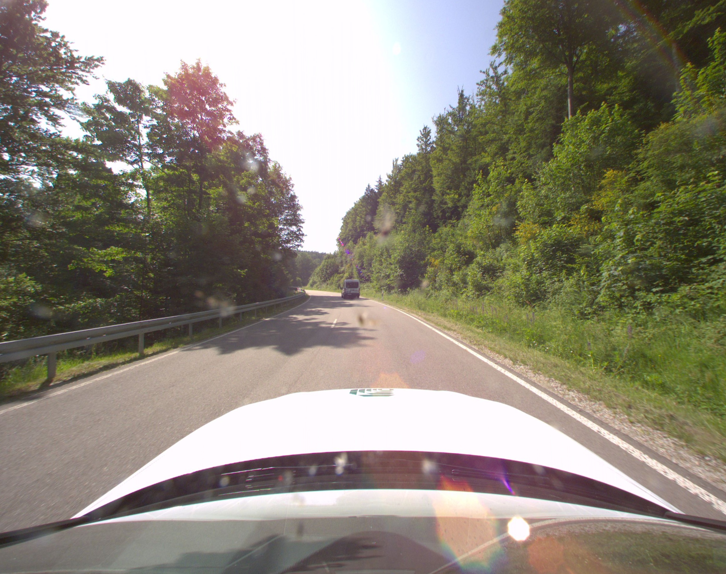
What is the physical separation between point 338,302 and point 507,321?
721 inches

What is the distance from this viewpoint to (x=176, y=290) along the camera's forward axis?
14204mm

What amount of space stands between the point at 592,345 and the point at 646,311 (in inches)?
97.0

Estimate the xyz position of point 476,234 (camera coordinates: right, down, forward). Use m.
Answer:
(8.56, -3.97, 21.43)

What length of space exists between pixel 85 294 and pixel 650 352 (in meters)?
22.3

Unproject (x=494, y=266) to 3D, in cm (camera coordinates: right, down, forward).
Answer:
(821, -121, 1769)

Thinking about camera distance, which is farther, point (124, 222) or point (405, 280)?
point (405, 280)

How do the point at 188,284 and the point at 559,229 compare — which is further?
the point at 188,284

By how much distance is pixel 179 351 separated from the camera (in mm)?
6818

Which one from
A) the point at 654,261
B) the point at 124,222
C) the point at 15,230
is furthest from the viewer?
the point at 124,222

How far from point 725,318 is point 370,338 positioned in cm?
743

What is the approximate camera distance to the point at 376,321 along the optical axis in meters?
12.0

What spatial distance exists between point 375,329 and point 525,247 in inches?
351

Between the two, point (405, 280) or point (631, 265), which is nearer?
point (631, 265)

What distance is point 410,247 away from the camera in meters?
35.4

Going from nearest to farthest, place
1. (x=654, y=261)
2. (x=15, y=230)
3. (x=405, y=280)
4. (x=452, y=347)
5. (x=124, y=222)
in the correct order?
(x=452, y=347)
(x=654, y=261)
(x=15, y=230)
(x=124, y=222)
(x=405, y=280)

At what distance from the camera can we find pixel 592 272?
33.6 feet

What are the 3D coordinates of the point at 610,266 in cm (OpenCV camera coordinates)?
(721, -55, 807)

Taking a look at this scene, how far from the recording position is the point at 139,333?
22.3ft

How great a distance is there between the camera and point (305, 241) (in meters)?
49.9

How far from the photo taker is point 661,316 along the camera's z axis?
6654 millimetres

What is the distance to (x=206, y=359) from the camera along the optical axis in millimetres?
5996

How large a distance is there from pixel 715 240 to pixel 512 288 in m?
5.98
